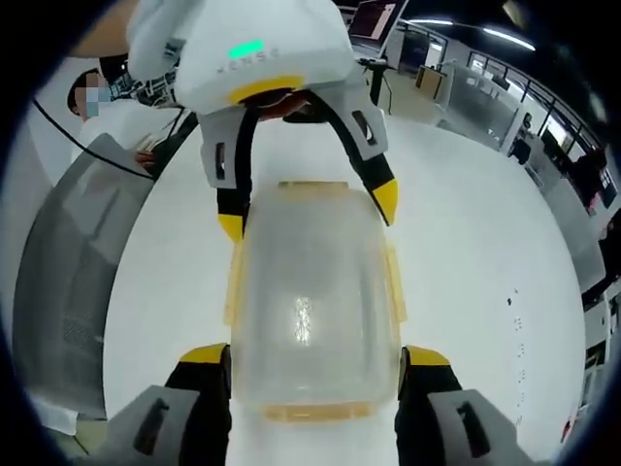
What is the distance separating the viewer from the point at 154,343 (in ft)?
0.535

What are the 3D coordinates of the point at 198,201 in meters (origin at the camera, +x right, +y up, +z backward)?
(-0.169, 0.069, -0.265)

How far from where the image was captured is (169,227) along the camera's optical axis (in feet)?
0.792

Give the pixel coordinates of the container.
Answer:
(312, 301)

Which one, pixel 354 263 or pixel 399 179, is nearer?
pixel 354 263

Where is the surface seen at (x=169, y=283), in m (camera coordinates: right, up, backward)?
(-0.172, -0.044, -0.201)

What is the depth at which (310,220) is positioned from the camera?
0.163m

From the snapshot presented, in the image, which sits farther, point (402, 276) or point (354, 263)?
point (402, 276)

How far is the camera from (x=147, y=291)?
193 mm

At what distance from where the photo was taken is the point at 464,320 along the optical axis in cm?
18.3

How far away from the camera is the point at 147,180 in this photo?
11.20 inches

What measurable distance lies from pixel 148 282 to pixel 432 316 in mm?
345

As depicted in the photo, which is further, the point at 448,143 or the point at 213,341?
the point at 448,143

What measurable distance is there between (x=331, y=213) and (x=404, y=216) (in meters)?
0.144

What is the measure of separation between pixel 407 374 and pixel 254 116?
17.3 cm

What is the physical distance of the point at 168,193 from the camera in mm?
278

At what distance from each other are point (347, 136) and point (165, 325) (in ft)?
0.834

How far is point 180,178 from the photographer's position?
0.296 metres
